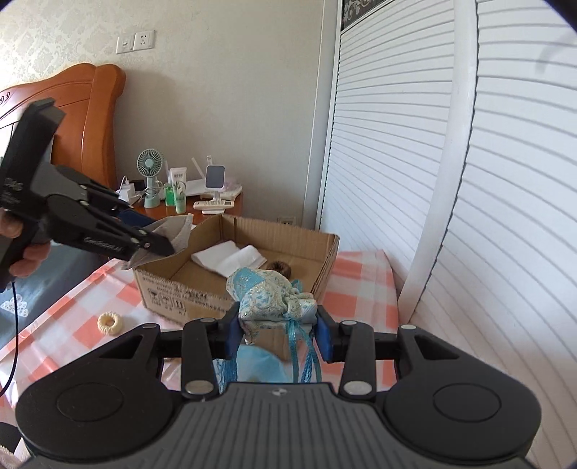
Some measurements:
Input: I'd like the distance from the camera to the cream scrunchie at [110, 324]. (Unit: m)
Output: 0.34m
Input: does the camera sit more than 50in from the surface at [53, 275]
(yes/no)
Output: No
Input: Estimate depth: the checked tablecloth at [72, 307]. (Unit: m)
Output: 0.36m
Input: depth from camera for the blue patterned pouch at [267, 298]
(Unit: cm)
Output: 13cm
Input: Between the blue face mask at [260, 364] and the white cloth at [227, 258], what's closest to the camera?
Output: The blue face mask
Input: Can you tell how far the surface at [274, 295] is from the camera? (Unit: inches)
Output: 5in
